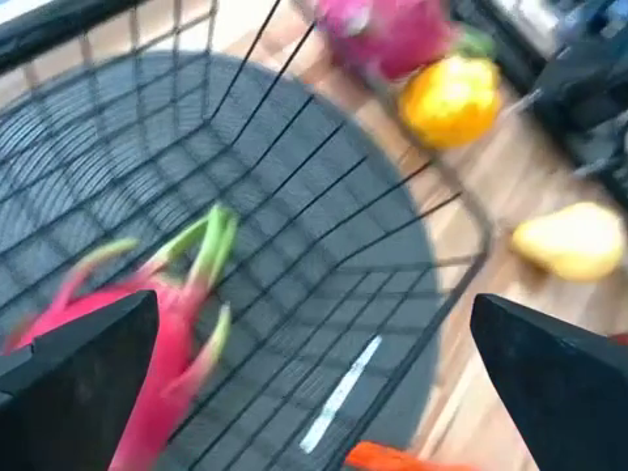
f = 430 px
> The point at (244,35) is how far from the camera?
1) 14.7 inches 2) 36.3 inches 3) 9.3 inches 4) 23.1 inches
1)
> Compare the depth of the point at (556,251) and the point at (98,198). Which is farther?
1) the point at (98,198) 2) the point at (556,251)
2)
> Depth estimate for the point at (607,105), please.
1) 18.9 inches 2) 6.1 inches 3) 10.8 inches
1)
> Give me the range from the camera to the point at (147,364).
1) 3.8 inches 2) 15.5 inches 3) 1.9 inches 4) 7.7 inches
1)
